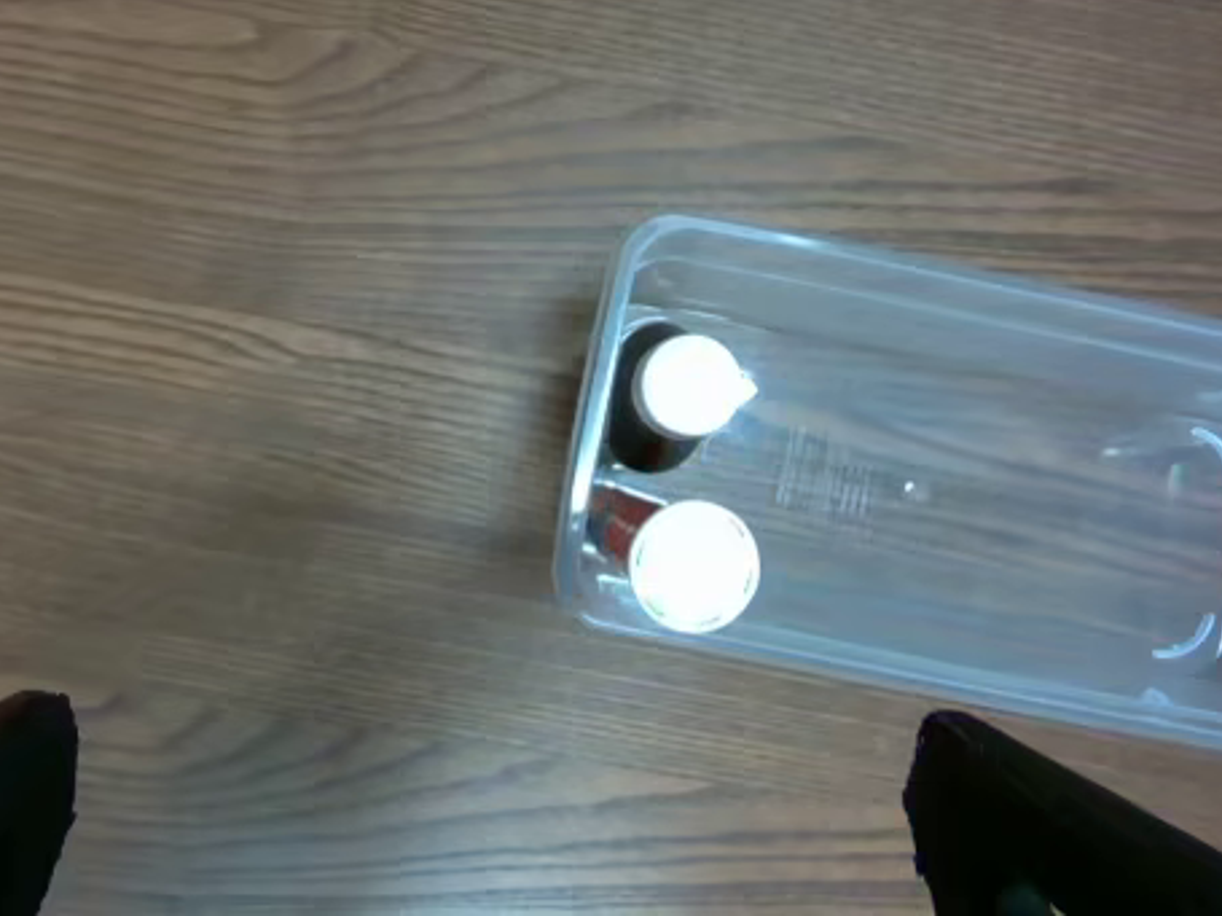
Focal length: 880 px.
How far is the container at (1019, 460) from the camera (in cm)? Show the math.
Actual size ~ 18.1 cm
Opposite edges: (940, 693), (1021, 282)
Apparent size = sqrt((1021 - 940)**2 + (693 - 282)**2) = 419 px
Distance from the camera = focal length * actual size / apparent size = 880 * 18.1 / 419 = 38.0 cm
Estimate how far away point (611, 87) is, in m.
0.371
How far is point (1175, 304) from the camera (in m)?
0.381
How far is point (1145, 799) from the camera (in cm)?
37.5
